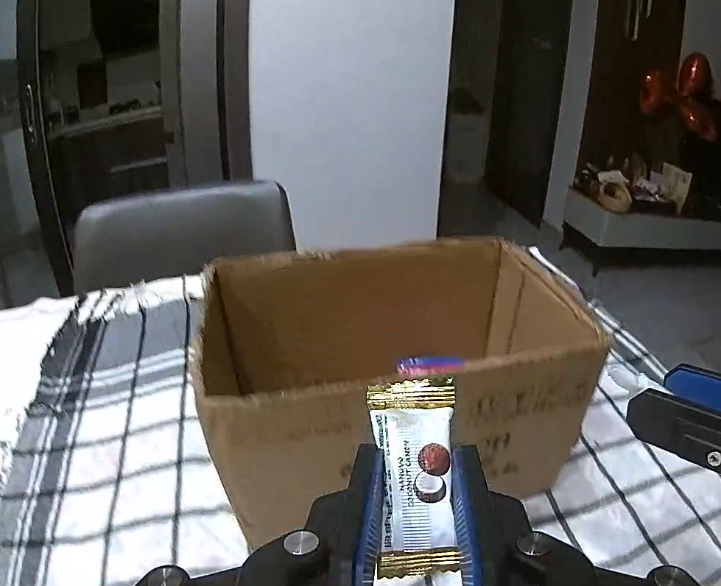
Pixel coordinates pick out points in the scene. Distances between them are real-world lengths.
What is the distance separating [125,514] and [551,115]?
113.05 inches

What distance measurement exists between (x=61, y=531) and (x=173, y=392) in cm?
18.3

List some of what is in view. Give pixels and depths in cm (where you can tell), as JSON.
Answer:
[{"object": "open cardboard box", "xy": [311, 445], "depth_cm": 21.4}, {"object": "blue wrapper", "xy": [428, 364]}, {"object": "checked cloth", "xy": [113, 433], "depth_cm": 36.6}, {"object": "flat white candy packet", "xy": [415, 477], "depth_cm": 11.5}]

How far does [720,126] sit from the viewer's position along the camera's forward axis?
2.061 metres

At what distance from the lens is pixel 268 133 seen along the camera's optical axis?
1.263 metres

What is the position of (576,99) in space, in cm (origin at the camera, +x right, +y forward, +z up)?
(116.9, 218.5, 113.5)

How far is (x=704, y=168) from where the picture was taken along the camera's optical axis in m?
2.197

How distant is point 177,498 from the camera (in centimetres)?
30.8

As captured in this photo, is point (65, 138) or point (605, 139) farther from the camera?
point (65, 138)

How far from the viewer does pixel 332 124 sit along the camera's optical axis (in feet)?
4.208

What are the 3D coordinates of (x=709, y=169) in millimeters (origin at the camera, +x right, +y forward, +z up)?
(2186, 2199, 878)

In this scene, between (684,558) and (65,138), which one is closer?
(684,558)

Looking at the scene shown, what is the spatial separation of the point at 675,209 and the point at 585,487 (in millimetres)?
2488

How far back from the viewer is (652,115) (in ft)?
6.779

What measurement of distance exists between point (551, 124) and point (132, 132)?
2.818 m

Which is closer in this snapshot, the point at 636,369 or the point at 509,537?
the point at 509,537

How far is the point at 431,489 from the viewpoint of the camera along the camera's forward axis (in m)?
0.113

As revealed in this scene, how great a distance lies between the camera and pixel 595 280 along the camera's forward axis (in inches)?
84.23
